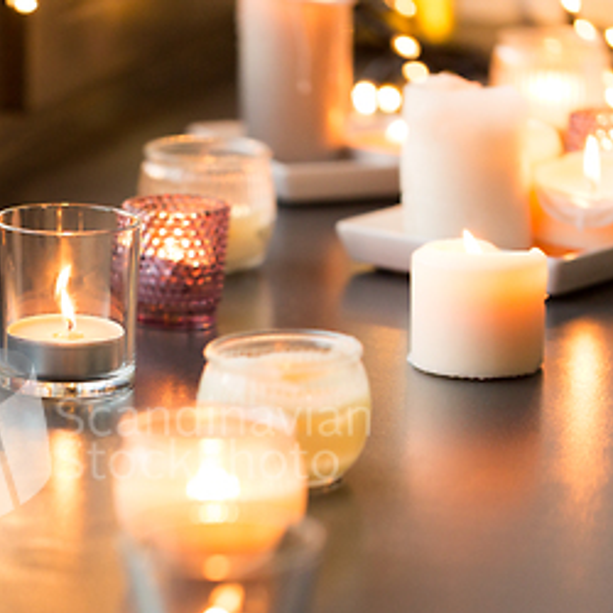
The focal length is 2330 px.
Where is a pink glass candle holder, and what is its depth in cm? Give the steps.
Pixel: (180, 258)
Opposite edges: (177, 327), (182, 197)
Span in the image = √((182 - 177)² + (327 - 197)²) = 130 px
Real span ≈ 6.2 cm
Distance = focal length × real span / span in the image = 2330 × 6.2 / 130 = 111.1 cm
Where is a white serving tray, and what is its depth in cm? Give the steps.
Pixel: (339, 177)
Opposite edges: (275, 185), (398, 172)
Span in the image = √((398 - 275)² + (185 - 172)²) = 124 px
Real span ≈ 7.4 cm
Distance = focal length × real span / span in the image = 2330 × 7.4 / 124 = 139.0 cm
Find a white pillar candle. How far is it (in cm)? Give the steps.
Pixel: (464, 163)
Opposite edges: (447, 74), (496, 243)
Span in the image = √((496 - 447)² + (243 - 74)²) = 176 px
Real span ≈ 8.9 cm
Distance = focal length × real span / span in the image = 2330 × 8.9 / 176 = 117.8 cm
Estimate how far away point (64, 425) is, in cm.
97.2
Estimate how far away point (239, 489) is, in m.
0.823
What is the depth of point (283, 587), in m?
0.725
